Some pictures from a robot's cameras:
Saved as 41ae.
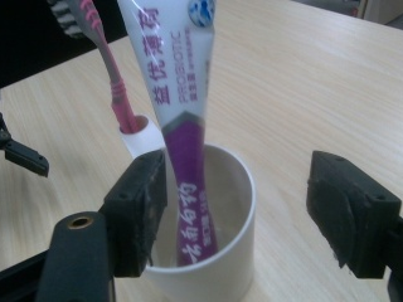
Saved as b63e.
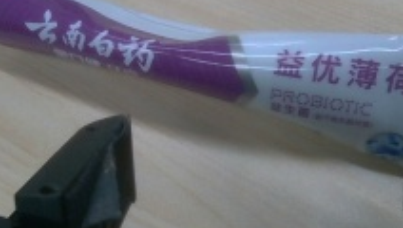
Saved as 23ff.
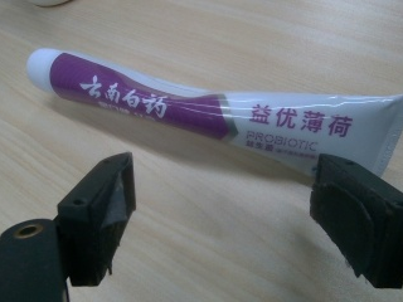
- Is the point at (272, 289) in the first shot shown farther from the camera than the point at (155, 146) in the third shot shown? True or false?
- True
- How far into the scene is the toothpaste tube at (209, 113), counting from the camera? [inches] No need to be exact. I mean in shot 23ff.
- 5in
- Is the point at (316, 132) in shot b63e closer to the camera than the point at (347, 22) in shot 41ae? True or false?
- True
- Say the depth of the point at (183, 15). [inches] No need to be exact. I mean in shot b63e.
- 7in
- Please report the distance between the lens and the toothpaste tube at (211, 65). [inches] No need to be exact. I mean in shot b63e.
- 5in
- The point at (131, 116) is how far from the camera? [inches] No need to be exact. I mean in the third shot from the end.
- 7in
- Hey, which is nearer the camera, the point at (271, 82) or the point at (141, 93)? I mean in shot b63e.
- The point at (271, 82)
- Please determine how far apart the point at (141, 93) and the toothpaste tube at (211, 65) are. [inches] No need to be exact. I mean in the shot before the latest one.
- 2in
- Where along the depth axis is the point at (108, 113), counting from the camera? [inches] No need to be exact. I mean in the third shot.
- 7in
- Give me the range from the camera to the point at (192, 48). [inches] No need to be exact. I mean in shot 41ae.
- 5in
